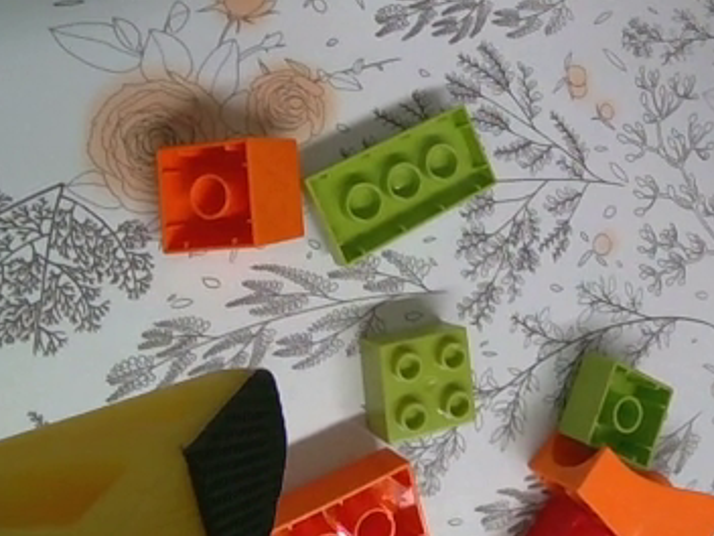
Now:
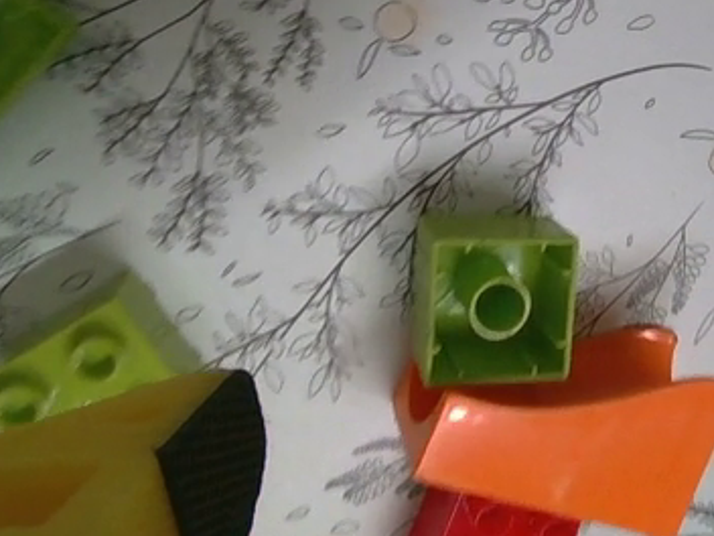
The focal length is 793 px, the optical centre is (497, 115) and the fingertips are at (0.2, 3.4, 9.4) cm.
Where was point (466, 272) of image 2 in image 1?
[614, 388]
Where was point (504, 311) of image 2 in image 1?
[628, 418]
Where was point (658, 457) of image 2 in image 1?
[683, 534]
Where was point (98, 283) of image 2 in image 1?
[424, 322]
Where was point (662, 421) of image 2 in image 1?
[689, 510]
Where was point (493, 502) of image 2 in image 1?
[602, 530]
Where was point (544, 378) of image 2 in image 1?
[639, 464]
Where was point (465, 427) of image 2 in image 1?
[608, 470]
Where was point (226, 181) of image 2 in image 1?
[502, 293]
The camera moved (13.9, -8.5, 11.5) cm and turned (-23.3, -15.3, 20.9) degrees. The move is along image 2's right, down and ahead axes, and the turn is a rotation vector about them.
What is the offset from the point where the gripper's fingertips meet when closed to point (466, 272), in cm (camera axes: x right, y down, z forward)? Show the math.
Same point in image 1: (614, 388)
Lens distortion: small
Corrected for the turn = (614, 388) rotated by (23.3, 15.3, -20.9) degrees = (870, -33)
Parallax in x = 870 - 466 = 404 px
Pixels from centre = 870 - 497 = 373 px
Depth = (focal length * move right - pixels from centre * move ahead) / parallax = (793 * 13.9 - 373 * 11.5) / 404 = (11022.7 - 4289.5) / 404 = 6733.2 / 404 = 16.7 cm
Right of the camera = (x - centre x) * depth / focal length = (466 - 497) * 16.7 / 793 = -0.7 cm
Down from the camera = (y - centre y) * depth / focal length = (272 - 115) * 16.7 / 793 = 3.3 cm
Offset = (right, down, depth) - fingertips = (-0.7, 3.3, 16.7) - (0.2, 3.4, 9.4) = (-0.9, -0.1, 7.3) cm
Between the fingers? no
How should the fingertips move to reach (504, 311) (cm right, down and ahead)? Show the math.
Same point in image 1: (628, 418)
Lens distortion: small
Corrected for the turn = (628, 418) rotated by (23.3, 15.3, -20.9) degrees = (893, -9)
Parallax in x = 893 - 504 = 389 px
Pixels from centre = 893 - 497 = 396 px
Depth = (focal length * move right - pixels from centre * move ahead) / parallax = (793 * 13.9 - 396 * 11.5) / 389 = (11022.7 - 4554) / 389 = 6468.7 / 389 = 16.6 cm
Right of the camera = (x - centre x) * depth / focal length = (504 - 497) * 16.6 / 793 = 0.1 cm
Down from the camera = (y - centre y) * depth / focal length = (311 - 115) * 16.6 / 793 = 4.1 cm
Offset = (right, down, depth) - fingertips = (0.1, 4.1, 16.6) - (0.2, 3.4, 9.4) = (-0.1, 0.7, 7.2) cm
Between the fingers? no
